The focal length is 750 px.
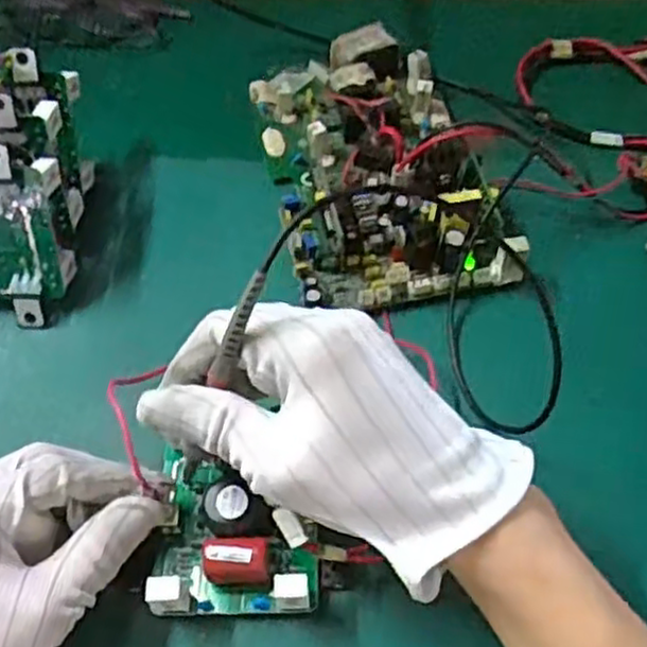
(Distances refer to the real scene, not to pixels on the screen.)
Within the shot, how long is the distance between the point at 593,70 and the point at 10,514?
45.4 centimetres

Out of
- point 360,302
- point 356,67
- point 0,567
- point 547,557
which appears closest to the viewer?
point 547,557

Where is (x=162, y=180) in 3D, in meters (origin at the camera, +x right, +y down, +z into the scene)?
(-0.099, -0.088, 0.467)

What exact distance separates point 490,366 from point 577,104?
0.220 m

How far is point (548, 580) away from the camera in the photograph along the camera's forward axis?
0.247m

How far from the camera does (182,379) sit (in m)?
0.287

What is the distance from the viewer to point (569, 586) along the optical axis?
0.248m

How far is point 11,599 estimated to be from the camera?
0.906ft

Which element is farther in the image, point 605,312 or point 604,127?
point 604,127

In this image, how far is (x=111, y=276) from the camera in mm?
431

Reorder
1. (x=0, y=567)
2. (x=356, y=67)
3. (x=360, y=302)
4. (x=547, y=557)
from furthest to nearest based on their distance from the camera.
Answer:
(x=356, y=67), (x=360, y=302), (x=0, y=567), (x=547, y=557)

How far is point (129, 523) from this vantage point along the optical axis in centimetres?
31.0

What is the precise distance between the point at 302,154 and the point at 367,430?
0.835ft

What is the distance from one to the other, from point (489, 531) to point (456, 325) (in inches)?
6.83

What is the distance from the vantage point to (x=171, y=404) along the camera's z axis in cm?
28.2

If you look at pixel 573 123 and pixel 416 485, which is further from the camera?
pixel 573 123

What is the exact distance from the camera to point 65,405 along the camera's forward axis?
1.265 feet

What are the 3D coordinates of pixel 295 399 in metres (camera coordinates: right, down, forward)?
(-0.010, 0.027, 0.267)

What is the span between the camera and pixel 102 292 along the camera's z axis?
1.394 feet

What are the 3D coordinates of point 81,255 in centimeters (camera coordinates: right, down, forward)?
(-14.0, -3.9, 43.5)

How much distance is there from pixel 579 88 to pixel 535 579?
1.231 ft

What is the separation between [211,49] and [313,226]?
0.193 m

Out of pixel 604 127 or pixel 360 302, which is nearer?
pixel 360 302
